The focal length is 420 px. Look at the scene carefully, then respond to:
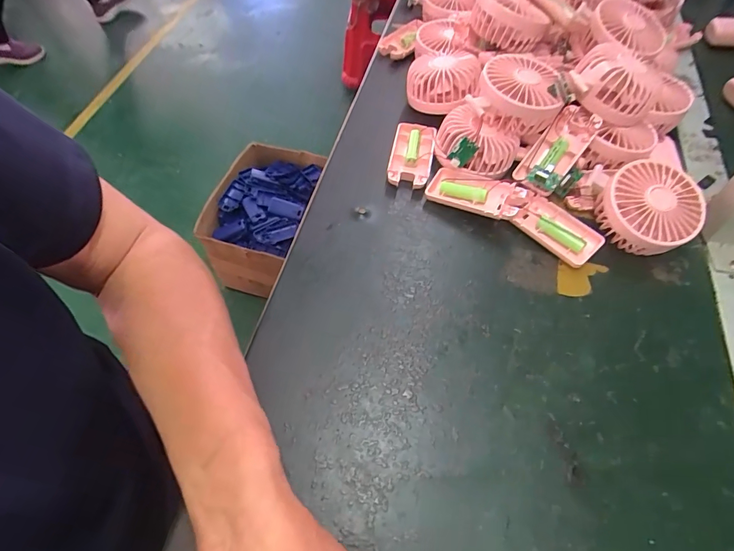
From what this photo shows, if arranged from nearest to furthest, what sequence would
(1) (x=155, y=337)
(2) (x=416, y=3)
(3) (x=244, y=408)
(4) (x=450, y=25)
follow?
1. (3) (x=244, y=408)
2. (1) (x=155, y=337)
3. (4) (x=450, y=25)
4. (2) (x=416, y=3)

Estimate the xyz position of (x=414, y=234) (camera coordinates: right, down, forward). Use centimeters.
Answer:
(4.8, -4.1, 42.9)

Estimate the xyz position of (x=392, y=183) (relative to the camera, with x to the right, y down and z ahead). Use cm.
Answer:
(2.7, -10.1, 46.2)

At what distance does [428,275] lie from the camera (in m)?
0.402

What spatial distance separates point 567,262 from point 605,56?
22.8 centimetres

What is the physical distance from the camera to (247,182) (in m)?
1.131

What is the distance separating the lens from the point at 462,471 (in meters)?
0.310

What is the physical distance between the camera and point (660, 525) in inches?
11.51

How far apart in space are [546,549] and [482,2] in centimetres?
55.8

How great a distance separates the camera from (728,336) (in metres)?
0.373

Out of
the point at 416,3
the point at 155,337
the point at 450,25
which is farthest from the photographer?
the point at 416,3

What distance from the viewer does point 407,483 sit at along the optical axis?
305mm

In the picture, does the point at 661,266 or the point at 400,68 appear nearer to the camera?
the point at 661,266

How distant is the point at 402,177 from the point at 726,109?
51.3 centimetres

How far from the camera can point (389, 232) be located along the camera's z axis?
0.429 meters

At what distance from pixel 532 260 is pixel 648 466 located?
0.192 meters

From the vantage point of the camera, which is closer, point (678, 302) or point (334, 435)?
point (334, 435)

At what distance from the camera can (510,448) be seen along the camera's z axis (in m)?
0.322

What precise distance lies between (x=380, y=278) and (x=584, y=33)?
404 millimetres

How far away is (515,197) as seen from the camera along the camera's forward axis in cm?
42.9

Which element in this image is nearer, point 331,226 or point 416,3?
point 331,226

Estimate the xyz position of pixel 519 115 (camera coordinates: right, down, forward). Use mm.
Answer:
(156, -163, 432)

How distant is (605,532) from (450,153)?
0.352 meters
